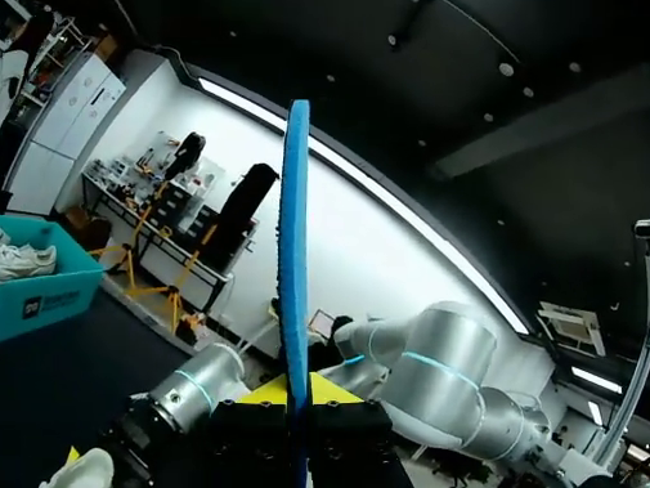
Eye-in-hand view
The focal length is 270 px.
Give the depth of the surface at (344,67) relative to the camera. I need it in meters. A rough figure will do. 2.55 meters.
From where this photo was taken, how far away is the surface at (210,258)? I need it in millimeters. 2434 millimeters from the camera.
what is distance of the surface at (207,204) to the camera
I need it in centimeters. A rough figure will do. It's roughly 302 centimeters from the lens.
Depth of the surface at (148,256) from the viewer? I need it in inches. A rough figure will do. The camera is 113 inches from the surface at (148,256).
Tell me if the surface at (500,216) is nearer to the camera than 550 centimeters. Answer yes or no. yes
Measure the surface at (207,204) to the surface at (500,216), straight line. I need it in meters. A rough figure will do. Roughly 3.82 meters in a straight line.
